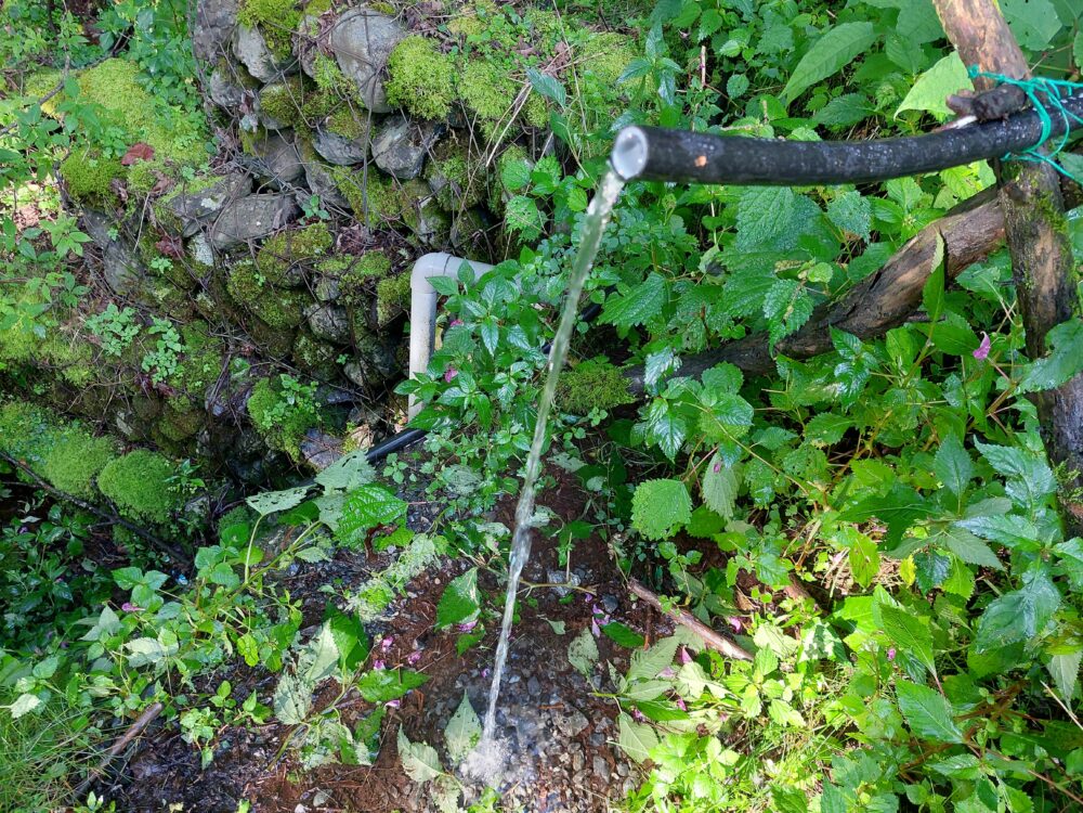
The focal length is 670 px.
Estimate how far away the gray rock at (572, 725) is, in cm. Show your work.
Opposite edges: (552, 722), (589, 722)
Real span ≈ 10.5 cm
Span in pixels = 589 - 552 = 37 px
Distance from the camera = focal length * real span / span in pixels = 670 * 10.5 / 37 = 190.1 cm
